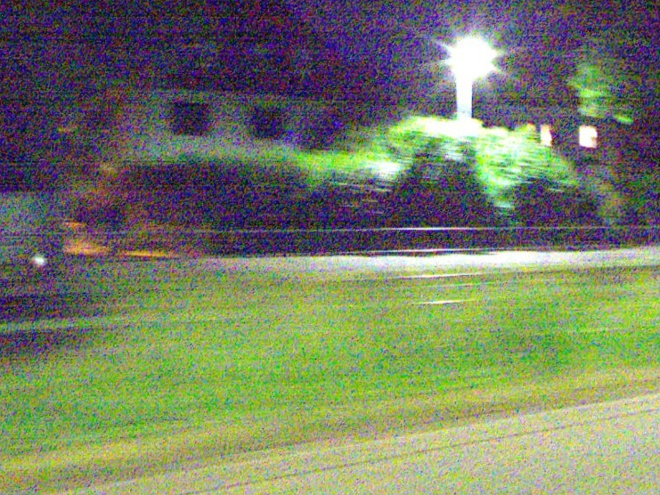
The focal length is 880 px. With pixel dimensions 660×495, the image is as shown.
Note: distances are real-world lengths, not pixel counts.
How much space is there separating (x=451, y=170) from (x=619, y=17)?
21.8ft

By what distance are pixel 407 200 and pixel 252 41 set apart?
509 inches

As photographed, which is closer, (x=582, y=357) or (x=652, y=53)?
(x=582, y=357)

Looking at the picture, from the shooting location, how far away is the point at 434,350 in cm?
673

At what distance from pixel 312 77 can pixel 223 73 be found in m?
4.79

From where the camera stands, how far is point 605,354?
7.68m

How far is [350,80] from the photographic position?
4018cm

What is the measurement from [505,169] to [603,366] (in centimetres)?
2421

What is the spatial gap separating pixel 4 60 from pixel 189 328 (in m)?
16.6

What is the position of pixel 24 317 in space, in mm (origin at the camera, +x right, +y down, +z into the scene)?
(-3544, 788, 9834)

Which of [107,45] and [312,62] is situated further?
[312,62]

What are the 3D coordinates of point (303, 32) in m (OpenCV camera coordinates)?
(-1.33, -9.79, 41.23)

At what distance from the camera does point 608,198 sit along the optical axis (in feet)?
125

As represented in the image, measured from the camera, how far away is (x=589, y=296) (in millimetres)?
9582

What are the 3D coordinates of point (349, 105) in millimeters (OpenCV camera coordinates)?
(711, -5609, 36290)

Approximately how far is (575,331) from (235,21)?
111 ft

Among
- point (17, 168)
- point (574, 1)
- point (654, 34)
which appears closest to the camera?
point (17, 168)

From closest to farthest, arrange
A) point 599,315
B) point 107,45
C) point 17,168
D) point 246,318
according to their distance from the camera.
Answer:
point 246,318
point 599,315
point 107,45
point 17,168

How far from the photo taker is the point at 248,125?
36.5 meters

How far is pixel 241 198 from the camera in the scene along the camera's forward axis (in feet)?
80.1

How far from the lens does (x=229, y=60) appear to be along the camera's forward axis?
3673cm

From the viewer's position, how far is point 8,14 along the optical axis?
14158 mm

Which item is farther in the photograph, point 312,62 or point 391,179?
point 312,62
